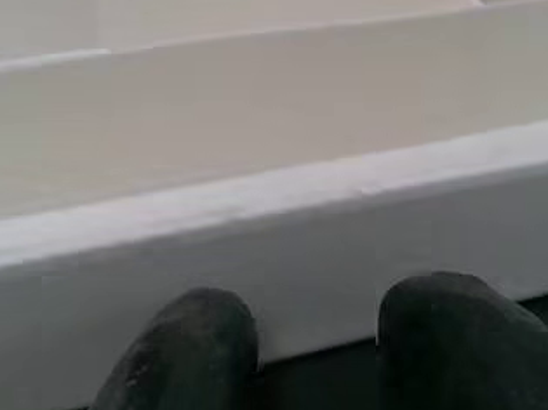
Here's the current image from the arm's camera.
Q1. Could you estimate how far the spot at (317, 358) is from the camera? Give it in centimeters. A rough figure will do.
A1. Around 11 centimeters.

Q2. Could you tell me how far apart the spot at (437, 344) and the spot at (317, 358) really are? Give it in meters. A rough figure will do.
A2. Around 0.04 meters.

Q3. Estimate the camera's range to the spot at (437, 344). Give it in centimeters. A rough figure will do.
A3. Around 8 centimeters.

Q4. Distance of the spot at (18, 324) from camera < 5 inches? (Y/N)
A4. Y.

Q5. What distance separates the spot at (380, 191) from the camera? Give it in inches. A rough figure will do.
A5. Around 4 inches.

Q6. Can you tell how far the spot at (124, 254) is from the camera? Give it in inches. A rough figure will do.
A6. Around 3 inches.

